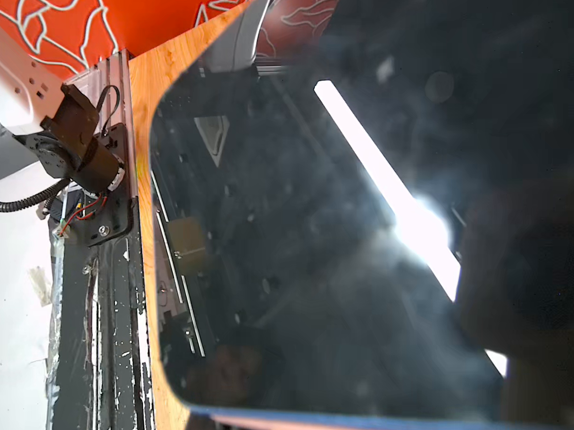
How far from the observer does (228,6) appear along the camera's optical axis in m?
0.604

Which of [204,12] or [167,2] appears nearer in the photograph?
[167,2]

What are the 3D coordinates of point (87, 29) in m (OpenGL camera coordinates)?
(-0.387, 0.338, -0.526)

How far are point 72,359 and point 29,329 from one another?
0.083m

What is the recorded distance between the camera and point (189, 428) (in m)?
0.067

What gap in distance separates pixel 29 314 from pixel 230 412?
0.442 m

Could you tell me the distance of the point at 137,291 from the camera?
1.177ft

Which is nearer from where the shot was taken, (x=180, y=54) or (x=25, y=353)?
(x=25, y=353)

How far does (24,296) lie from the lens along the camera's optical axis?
1.245 ft

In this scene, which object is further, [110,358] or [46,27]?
[46,27]

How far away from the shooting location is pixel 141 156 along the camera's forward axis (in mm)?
445

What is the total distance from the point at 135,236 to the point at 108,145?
16.8cm

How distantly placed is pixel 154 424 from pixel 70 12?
2.071 feet

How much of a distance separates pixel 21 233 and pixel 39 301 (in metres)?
0.126

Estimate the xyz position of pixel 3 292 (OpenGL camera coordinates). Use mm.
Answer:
(-394, -104, -387)

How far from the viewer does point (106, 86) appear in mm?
531

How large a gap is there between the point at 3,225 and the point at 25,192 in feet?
0.194

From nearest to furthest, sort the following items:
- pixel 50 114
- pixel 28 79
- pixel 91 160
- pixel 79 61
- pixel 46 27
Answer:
pixel 28 79, pixel 50 114, pixel 91 160, pixel 46 27, pixel 79 61

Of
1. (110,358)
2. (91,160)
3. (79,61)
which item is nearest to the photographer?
(110,358)

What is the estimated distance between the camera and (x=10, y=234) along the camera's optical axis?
0.426m

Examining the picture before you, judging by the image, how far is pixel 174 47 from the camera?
542 mm

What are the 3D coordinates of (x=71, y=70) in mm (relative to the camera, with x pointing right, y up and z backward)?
(-453, 285, -572)

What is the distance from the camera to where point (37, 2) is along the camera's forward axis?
1.496 ft
